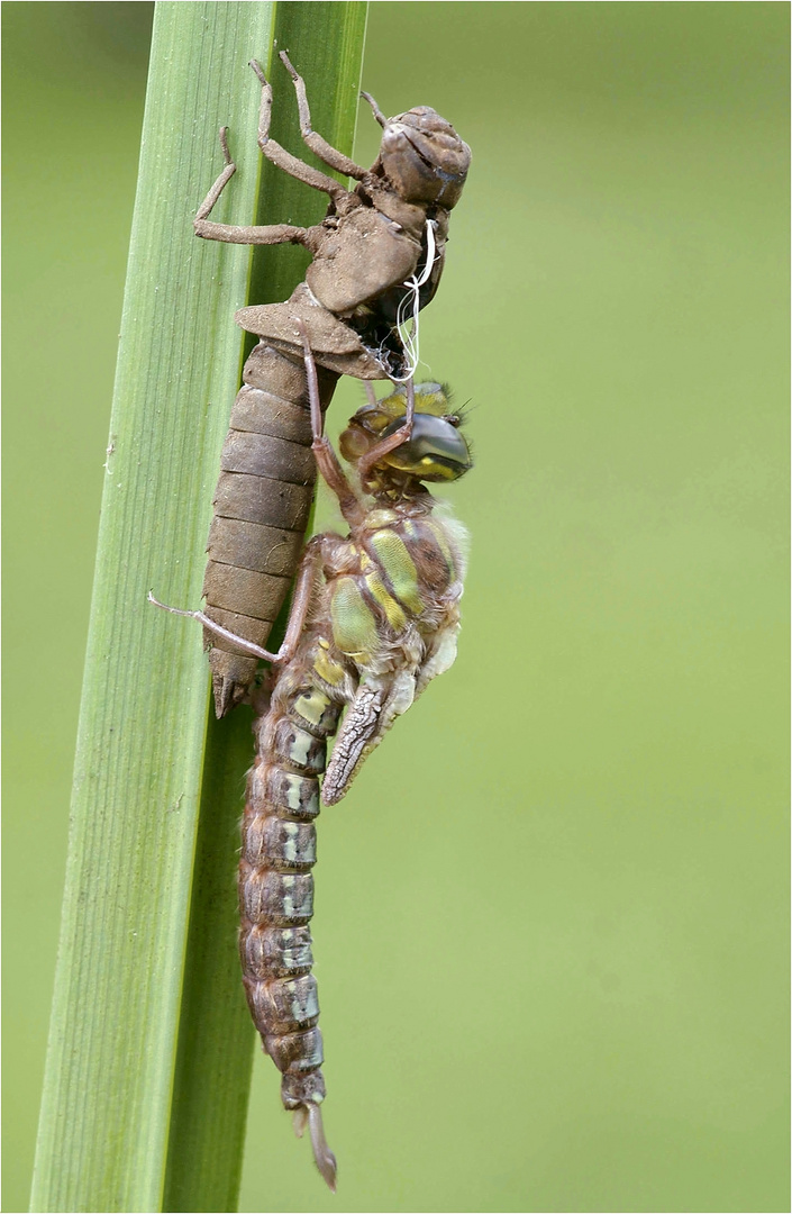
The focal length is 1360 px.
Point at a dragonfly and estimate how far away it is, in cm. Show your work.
Location: (344, 691)
Edges: (319, 1170), (410, 381)
Size in the image = √((410 − 319)² + (1170 − 381)²) = 794 px
True size ≈ 4.4 cm
Distance from the camera = focal length × true size ÷ size in the image = 1360 × 4.4 ÷ 794 = 7.5 cm
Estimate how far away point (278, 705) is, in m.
0.074
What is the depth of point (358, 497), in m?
0.078
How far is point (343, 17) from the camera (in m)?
0.069
